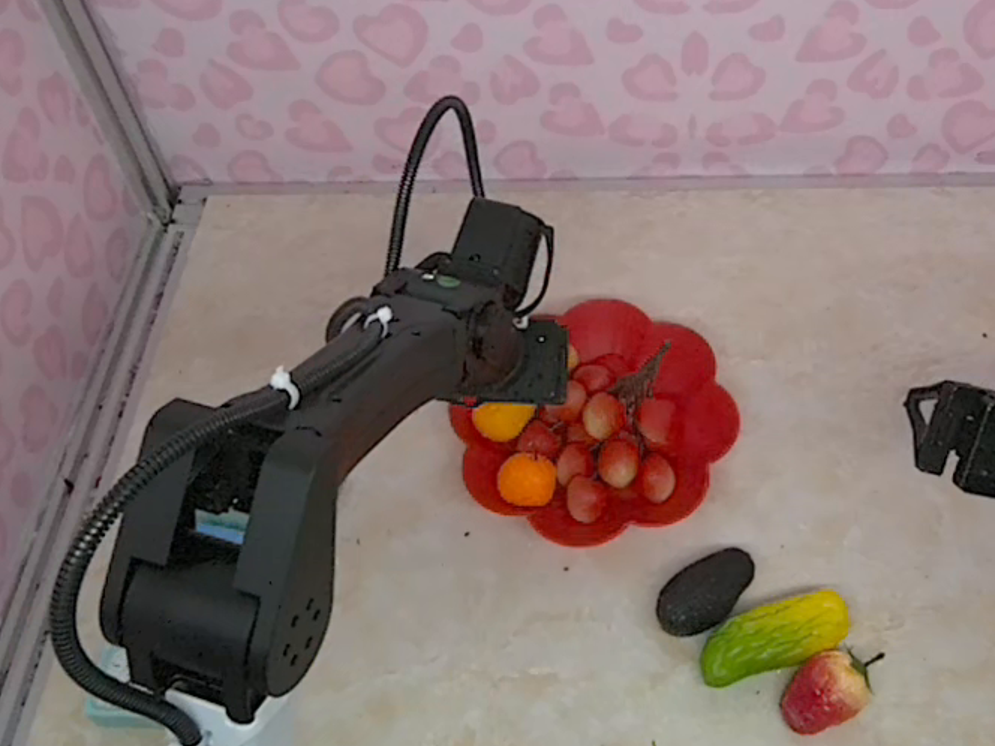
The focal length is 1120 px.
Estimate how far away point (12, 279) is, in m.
1.013
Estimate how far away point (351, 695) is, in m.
0.880
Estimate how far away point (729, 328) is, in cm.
111.2
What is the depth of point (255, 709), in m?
0.537
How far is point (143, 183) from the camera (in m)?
1.228
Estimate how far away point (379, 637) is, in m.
0.912
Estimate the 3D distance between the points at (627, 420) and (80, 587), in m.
0.570
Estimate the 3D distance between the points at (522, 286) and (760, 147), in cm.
48.5
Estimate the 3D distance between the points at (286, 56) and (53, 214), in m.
0.271
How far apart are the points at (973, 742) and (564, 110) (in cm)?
71.7
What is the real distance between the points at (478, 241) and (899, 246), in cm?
54.9
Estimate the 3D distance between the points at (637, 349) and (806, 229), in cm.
25.8
